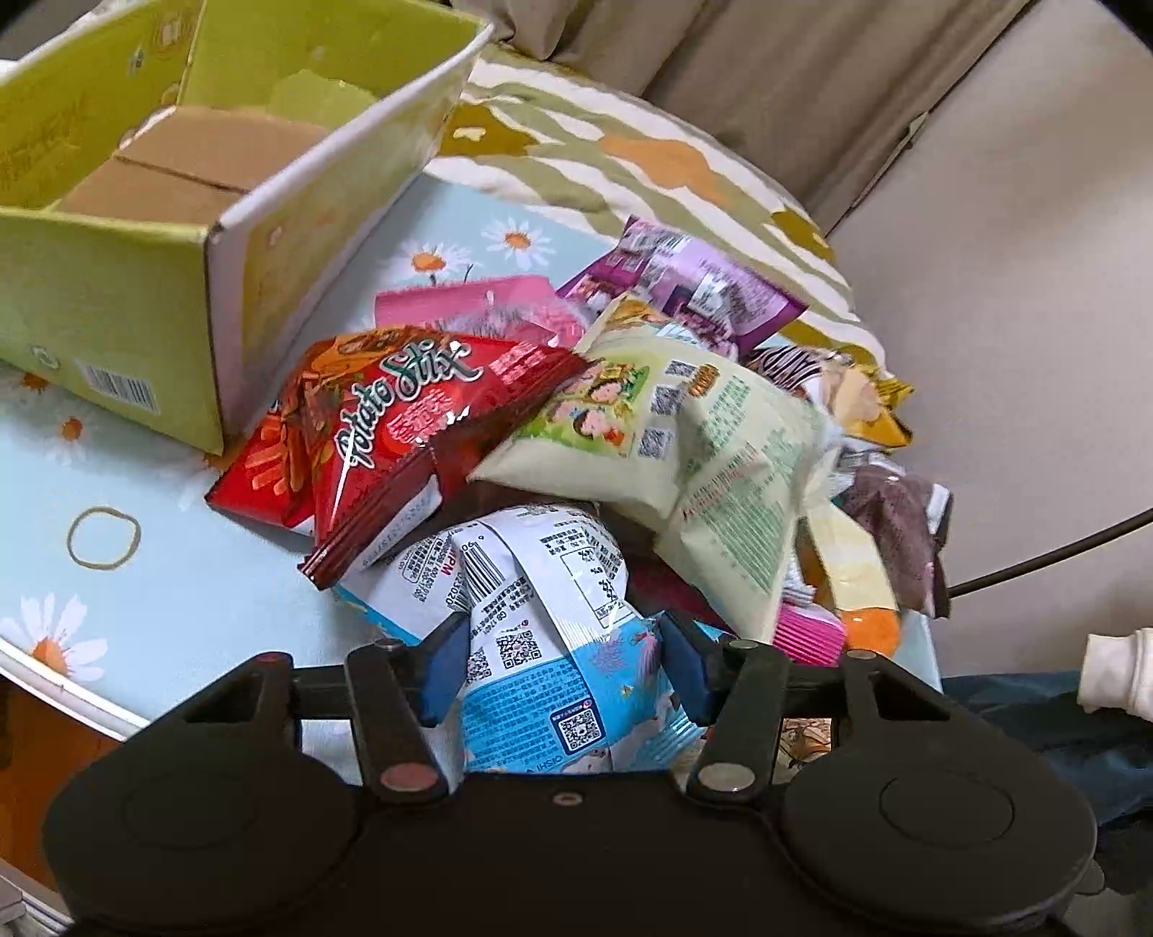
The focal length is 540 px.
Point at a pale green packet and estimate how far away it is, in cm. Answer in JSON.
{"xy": [692, 447], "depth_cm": 16.3}
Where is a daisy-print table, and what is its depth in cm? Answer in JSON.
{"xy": [181, 577], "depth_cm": 17.5}
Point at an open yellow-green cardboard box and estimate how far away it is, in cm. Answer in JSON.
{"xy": [145, 318], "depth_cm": 12.8}
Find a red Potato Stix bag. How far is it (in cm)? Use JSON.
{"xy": [404, 426], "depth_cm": 15.9}
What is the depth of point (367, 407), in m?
0.162
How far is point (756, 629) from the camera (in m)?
0.168
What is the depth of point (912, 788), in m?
0.050
